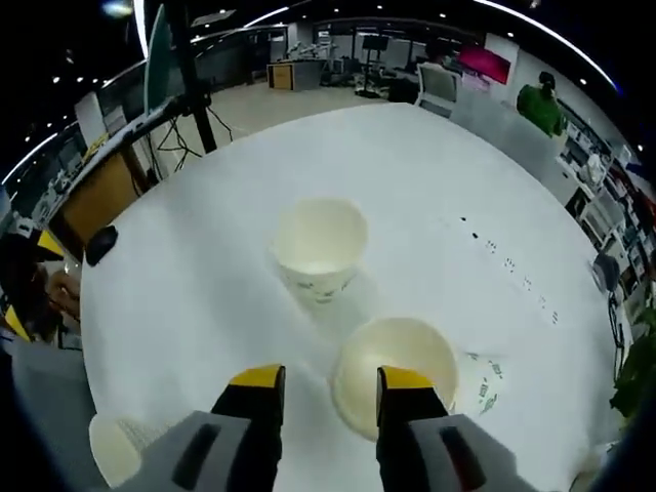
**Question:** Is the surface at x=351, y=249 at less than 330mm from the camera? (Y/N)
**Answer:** Y

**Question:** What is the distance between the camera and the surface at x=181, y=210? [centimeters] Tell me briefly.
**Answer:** The surface at x=181, y=210 sits 28.7cm from the camera.

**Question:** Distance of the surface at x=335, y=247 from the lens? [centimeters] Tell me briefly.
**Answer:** Along the camera's viewing axis, the surface at x=335, y=247 is 14.8cm out.

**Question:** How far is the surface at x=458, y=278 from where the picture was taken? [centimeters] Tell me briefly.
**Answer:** From the viewpoint of this photo, the surface at x=458, y=278 is 23.0cm away.

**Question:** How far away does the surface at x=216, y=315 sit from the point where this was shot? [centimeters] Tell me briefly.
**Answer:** The z-distance from the camera to the surface at x=216, y=315 is 19.7cm.

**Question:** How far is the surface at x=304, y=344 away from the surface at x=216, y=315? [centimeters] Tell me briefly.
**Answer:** The straight-line distance between the surface at x=304, y=344 and the surface at x=216, y=315 is 9.7cm.

